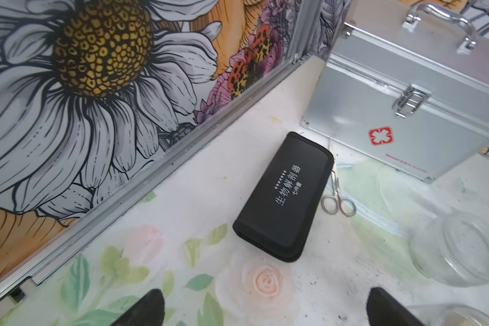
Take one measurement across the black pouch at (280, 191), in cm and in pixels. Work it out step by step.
Actual size: about 8.1 cm
Edges: (260, 180), (315, 210)
Size in the image = sqrt((315 - 260)^2 + (210 - 180)^2) = 63 px
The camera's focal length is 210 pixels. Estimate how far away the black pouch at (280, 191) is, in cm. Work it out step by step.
Depth = focal length * actual size / size in the image = 210 * 8.1 / 63 = 27.0 cm
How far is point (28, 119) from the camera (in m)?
0.168
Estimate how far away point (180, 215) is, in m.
0.262
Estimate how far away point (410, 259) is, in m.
0.289
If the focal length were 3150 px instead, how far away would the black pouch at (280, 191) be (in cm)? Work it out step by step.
Depth = focal length * actual size / size in the image = 3150 * 8.1 / 63 = 405.0 cm
